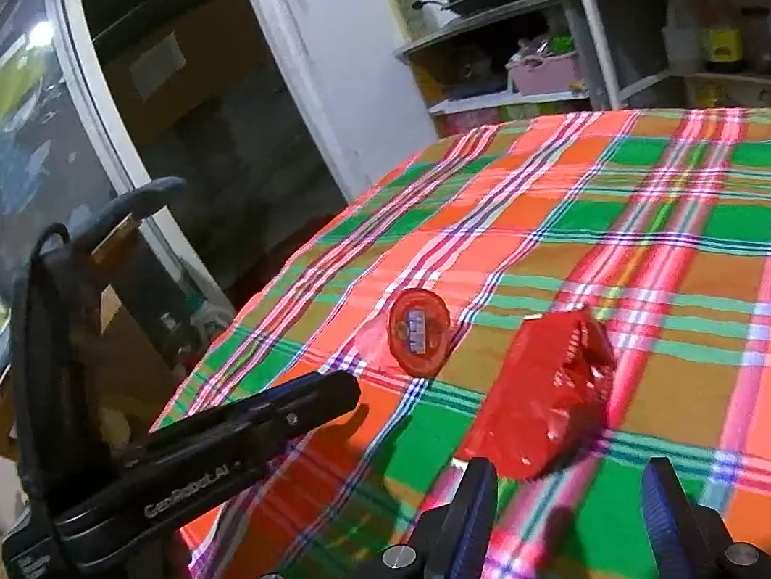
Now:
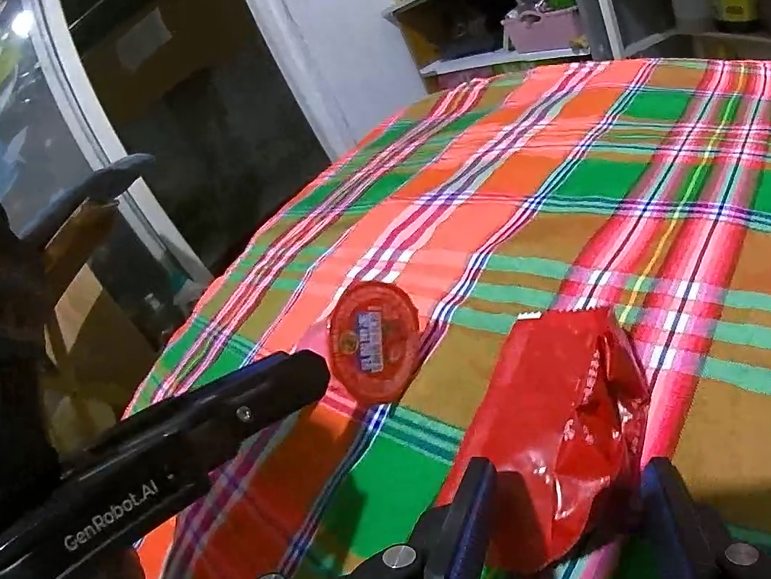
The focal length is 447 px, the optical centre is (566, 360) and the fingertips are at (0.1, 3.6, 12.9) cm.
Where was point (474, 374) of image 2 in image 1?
[491, 357]
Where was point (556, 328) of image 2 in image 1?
[552, 324]
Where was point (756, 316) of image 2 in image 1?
[696, 311]
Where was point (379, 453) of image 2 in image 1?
[418, 414]
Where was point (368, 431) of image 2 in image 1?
[410, 399]
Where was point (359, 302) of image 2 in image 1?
[410, 302]
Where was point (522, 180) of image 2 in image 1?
[527, 217]
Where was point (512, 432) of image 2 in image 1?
[518, 394]
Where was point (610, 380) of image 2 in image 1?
[587, 348]
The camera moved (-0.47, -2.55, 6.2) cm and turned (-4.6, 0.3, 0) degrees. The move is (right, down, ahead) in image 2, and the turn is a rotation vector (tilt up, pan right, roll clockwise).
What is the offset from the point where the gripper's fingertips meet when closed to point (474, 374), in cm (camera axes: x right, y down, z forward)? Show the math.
In image 1: (491, 357)
Lens distortion: small
With the camera's turn undone = (491, 357) rotated by (4.6, -0.3, 0) degrees = (488, 321)
Parallax in y = 321 - 374 = -53 px
Pixels from centre = 321 - 360 = -39 px
Depth = (focal length * move down - pixels from centre * move ahead) / parallax = (447 * (-2.55) - (-39) * 6.2) / (-53) = (-1139.85 - (-241.8)) / (-53) = -898.05 / (-53) = 16.9 cm
Right of the camera = (x - centre x) * depth / focal length = (474 - 566) * 16.9 / 447 = -3.5 cm
Down from the camera = (y - centre y) * depth / focal length = (374 - 360) * 16.9 / 447 = 0.5 cm
From the fingertips = (right, down, depth) - fingertips = (-3.5, 0.5, 16.9) - (0.1, 3.6, 12.9) = (-3.6, -3.1, 4.0) cm
Between the fingers? no
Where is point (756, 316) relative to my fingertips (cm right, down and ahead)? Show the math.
In image 1: (696, 311)
Lens distortion: too large to triangulate
Depth ~ 14.7 cm
Right of the camera ~ 6.7 cm
Down from the camera ~ -1.5 cm
From the fingertips = (right, down, depth) - fingertips = (6.7, -1.5, 14.7) - (0.1, 3.6, 12.9) = (6.6, -5.1, 1.8) cm
Between the fingers? no
